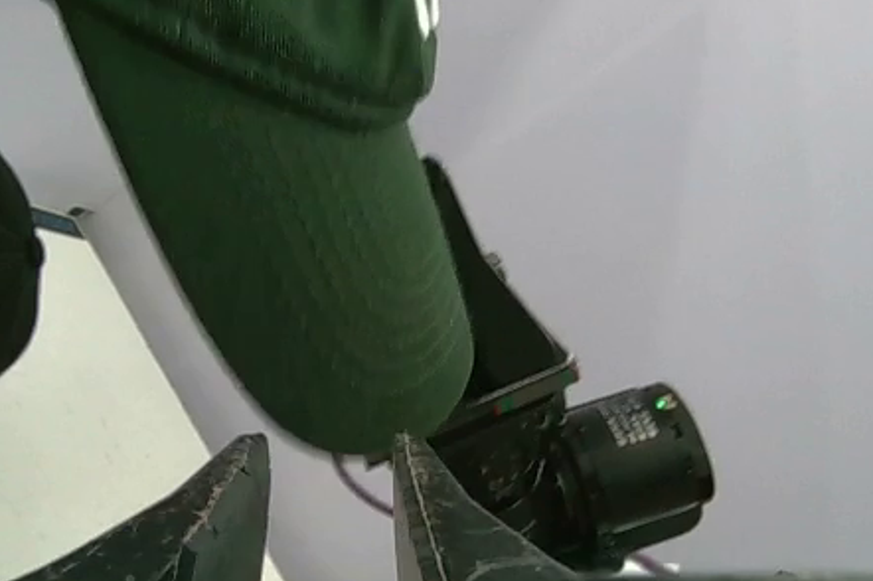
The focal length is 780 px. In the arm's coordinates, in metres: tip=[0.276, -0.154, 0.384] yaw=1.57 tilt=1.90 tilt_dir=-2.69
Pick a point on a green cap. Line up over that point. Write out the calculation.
Green cap: pixel (249, 22)
Spot straight below the gripper: below the image
Offset right in the image ≈ -0.065 m
Offset up in the image ≈ -0.012 m (measured parallel to the ground, though from here the point appears above the landing spot)
Image right, in the arm's axes = (cos(yaw), sin(yaw)) = (cos(1.57), sin(1.57)) = (0.001, 1.000)
Image up, in the arm's axes = (-sin(yaw), cos(yaw)) = (-1.000, 0.001)
Move = offset right × image right + offset up × image up = -0.065 × (0.001, 1.000) + (-0.012) × (-1.000, 0.001) = (0.012, -0.065) m
New position = tip + move = (0.276, -0.154) + (0.012, -0.065) = (0.288, -0.219) m
Length of the move = √(0.012² + (-0.065)²) = 0.066 m
Lined up before moving (within 0.02 m)? 0.066 ≥ 0.02, so no
